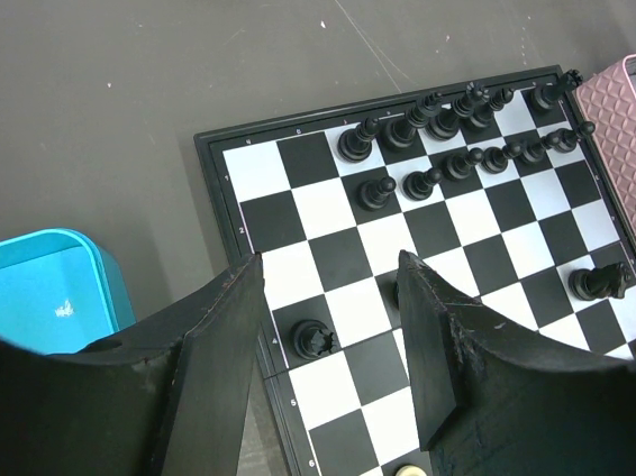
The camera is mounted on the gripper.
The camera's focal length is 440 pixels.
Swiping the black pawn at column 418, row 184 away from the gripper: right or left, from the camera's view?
right
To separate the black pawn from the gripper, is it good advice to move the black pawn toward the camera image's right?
yes
